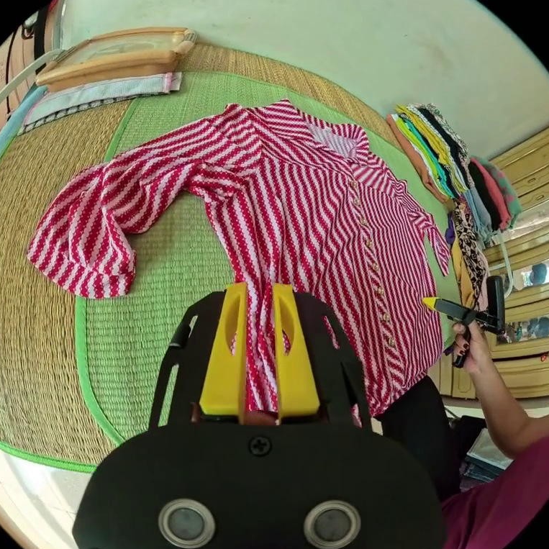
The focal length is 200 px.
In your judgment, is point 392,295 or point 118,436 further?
point 392,295

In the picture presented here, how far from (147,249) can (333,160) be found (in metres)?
0.37

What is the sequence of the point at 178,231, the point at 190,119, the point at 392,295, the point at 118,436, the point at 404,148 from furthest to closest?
the point at 404,148 > the point at 392,295 > the point at 190,119 > the point at 178,231 > the point at 118,436

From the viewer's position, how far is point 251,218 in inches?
9.81

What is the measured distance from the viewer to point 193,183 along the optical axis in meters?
0.22

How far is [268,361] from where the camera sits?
204 mm

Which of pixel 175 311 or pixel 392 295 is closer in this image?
pixel 175 311

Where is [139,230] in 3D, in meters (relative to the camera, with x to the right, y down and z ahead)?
(-0.142, -0.050, 0.184)

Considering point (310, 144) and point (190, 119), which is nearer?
point (190, 119)

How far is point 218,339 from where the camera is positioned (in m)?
0.08

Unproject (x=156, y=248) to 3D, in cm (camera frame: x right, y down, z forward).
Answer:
(-12.5, -3.0, 19.4)

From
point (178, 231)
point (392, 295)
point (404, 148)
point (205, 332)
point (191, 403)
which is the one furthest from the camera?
point (404, 148)

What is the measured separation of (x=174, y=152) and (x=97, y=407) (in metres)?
0.31

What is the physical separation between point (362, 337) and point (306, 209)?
0.21 m

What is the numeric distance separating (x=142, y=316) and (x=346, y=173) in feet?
1.38

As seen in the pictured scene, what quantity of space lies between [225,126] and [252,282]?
267mm

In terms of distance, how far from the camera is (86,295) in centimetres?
14.5

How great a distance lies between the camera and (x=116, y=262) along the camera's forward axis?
153 mm

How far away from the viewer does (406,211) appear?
18.03 inches

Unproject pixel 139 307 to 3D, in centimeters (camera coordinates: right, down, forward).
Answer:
(-13.2, 3.0, 16.9)

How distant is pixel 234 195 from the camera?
24.6 cm

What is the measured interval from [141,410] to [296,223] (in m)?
0.29

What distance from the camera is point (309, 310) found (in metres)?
0.10
